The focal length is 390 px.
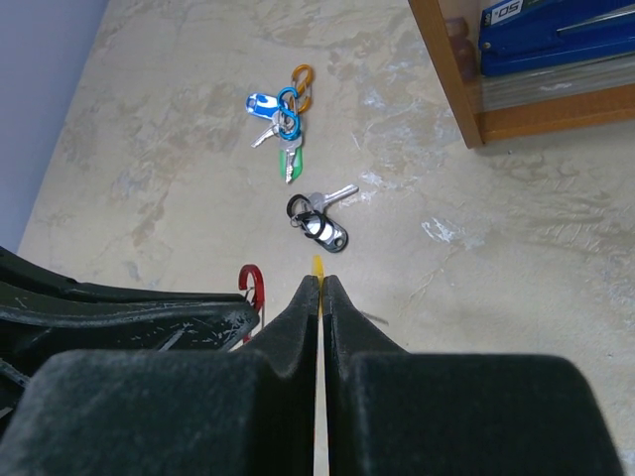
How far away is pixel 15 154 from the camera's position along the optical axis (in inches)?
23.22

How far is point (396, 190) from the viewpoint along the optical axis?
303mm

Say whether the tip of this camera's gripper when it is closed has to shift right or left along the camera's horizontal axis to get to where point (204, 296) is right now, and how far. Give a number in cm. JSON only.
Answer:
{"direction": "left", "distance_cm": 5.7}

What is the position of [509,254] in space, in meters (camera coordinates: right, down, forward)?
(0.121, 0.007, 0.253)

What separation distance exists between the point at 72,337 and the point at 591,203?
0.929ft

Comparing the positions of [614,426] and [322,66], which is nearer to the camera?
[614,426]

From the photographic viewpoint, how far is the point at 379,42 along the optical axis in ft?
1.130

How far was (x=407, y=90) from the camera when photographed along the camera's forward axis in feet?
1.047

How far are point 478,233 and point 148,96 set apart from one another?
453 millimetres

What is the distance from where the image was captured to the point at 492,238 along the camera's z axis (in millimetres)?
261

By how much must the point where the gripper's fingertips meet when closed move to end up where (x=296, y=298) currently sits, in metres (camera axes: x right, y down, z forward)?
(-0.007, 0.001, -0.033)

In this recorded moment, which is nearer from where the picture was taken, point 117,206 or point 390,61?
point 390,61

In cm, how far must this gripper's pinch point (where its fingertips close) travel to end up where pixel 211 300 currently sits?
6.4

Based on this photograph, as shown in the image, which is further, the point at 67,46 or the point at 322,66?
the point at 67,46

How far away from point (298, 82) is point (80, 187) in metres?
0.357

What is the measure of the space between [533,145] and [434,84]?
0.093 metres

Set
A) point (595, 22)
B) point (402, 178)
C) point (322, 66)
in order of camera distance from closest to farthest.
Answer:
1. point (595, 22)
2. point (402, 178)
3. point (322, 66)

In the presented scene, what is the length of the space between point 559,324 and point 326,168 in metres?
0.210

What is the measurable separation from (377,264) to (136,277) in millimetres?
285

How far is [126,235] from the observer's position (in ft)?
1.503

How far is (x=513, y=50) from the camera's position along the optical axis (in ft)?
0.847

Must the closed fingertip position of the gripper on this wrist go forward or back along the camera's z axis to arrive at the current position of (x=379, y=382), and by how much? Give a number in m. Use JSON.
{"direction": "back", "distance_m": 0.117}

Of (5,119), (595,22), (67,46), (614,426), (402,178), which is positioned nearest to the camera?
(614,426)

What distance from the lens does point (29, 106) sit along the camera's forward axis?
1.953 ft

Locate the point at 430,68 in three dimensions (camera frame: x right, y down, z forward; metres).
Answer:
(0.086, -0.141, 0.313)

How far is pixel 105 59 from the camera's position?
58.9 centimetres

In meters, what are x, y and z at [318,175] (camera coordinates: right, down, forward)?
(-0.005, -0.060, 0.343)
